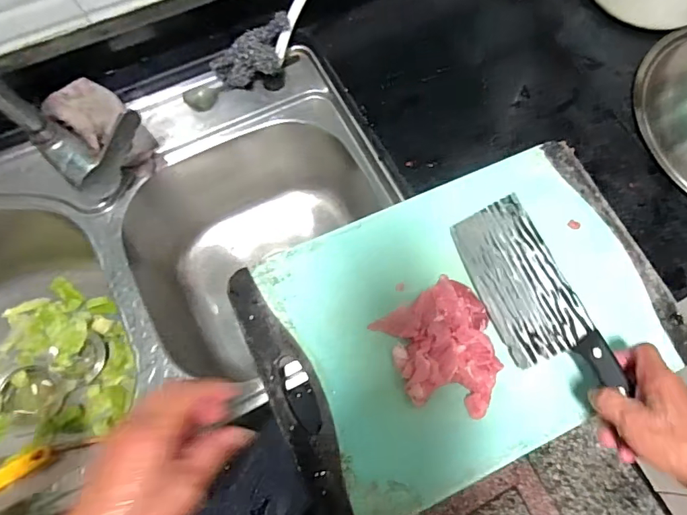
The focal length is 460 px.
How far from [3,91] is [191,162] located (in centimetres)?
21.3

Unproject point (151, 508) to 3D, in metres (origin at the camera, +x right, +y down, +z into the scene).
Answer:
(-0.121, 0.162, 0.302)

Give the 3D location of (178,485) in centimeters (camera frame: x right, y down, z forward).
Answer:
(-10.8, 15.3, 31.4)

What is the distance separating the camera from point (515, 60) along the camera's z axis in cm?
60.5

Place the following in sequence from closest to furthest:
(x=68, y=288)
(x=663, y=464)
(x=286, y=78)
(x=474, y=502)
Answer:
(x=663, y=464) → (x=286, y=78) → (x=68, y=288) → (x=474, y=502)

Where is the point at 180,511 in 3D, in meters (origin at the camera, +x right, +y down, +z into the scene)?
(-0.107, 0.170, 0.313)

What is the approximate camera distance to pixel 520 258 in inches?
18.49

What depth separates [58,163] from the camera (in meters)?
0.548

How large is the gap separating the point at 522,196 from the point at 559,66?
0.206 m

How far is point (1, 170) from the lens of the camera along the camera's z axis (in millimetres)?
612

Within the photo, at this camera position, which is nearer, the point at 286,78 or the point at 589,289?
the point at 589,289

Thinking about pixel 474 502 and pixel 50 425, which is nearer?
pixel 50 425

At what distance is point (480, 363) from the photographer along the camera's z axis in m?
0.451

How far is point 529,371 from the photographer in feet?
1.460

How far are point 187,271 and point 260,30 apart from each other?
34.3 cm

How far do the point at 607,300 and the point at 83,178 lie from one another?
0.586 m

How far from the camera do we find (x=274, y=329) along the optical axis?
1.596 ft

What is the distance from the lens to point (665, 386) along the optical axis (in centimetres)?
34.7

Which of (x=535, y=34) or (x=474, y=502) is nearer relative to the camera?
(x=535, y=34)

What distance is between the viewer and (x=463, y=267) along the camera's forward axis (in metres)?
0.500

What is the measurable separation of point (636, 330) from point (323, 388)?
336 mm

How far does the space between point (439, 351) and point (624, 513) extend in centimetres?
99.4

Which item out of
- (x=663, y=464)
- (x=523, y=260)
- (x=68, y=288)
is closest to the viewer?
(x=663, y=464)
